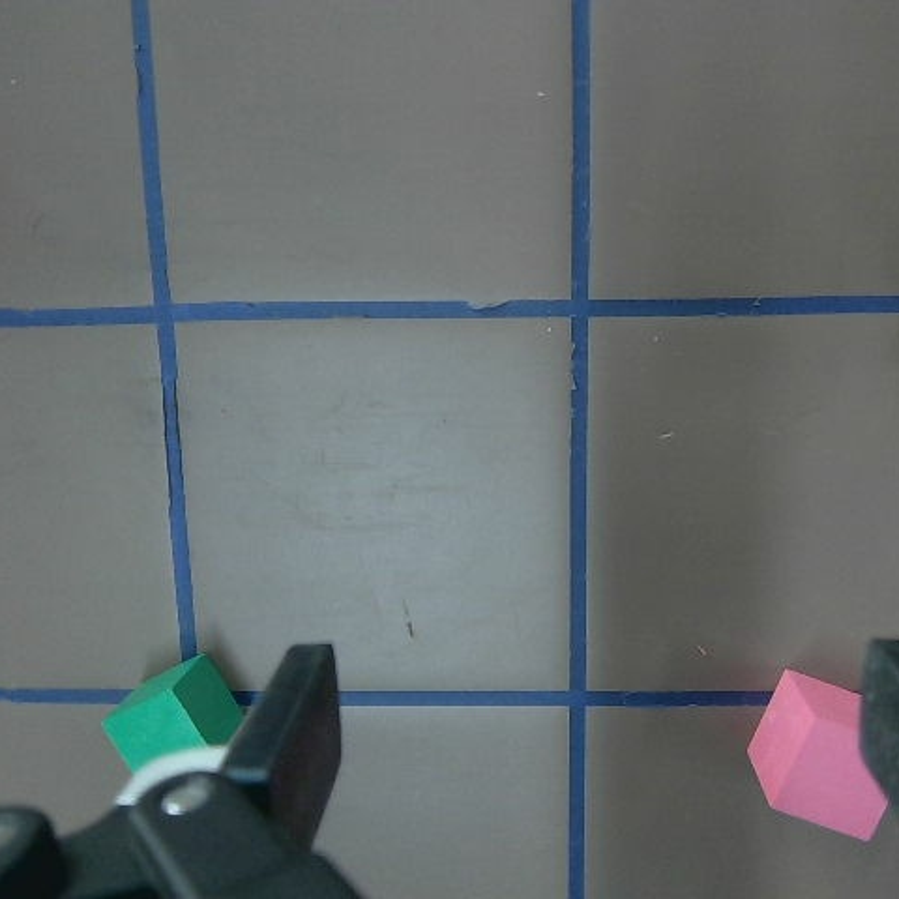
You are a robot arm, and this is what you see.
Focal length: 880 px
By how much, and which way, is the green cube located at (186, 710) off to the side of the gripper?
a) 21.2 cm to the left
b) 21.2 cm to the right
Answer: a)
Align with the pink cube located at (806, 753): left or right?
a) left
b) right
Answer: b)
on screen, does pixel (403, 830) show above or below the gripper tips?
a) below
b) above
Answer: a)
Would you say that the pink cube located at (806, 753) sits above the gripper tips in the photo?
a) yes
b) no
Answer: b)
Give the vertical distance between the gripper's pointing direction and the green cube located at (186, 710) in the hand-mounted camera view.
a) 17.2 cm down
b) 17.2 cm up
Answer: a)
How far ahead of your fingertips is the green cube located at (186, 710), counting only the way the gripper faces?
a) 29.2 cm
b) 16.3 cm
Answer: a)
